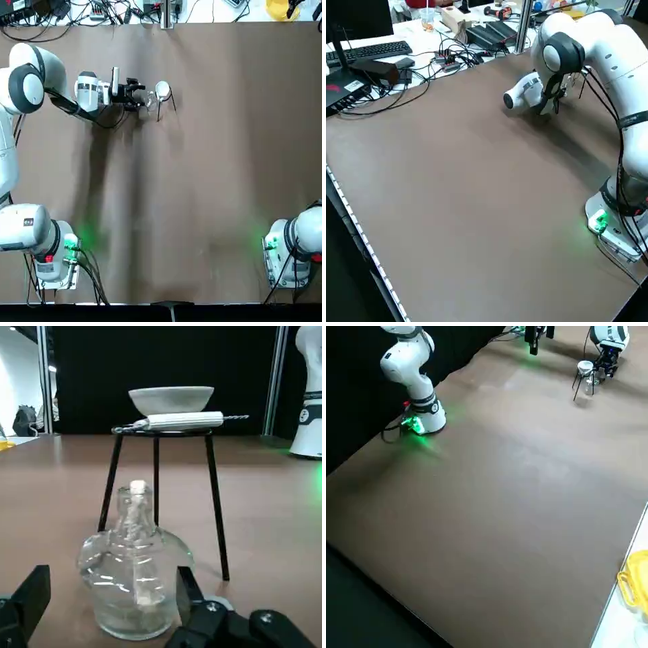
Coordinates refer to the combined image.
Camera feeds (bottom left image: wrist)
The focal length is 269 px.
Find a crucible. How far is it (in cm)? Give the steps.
Pixel: (172, 398)
Endpoints: (134, 403), (210, 397)
Apparent span = sqrt((210 - 134)^2 + (403 - 397)^2) = 76 px
Actual span ≈ 5.8 cm
Distance from the camera = focal length * actual span / apparent span = 269 * 5.8 / 76 = 20.5 cm
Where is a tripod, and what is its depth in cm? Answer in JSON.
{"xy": [156, 482], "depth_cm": 29.6}
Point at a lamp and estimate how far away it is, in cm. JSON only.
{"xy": [133, 569], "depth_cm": 15.2}
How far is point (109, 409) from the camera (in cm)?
135.7
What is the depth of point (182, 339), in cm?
124.6
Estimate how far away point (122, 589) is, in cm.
15.0
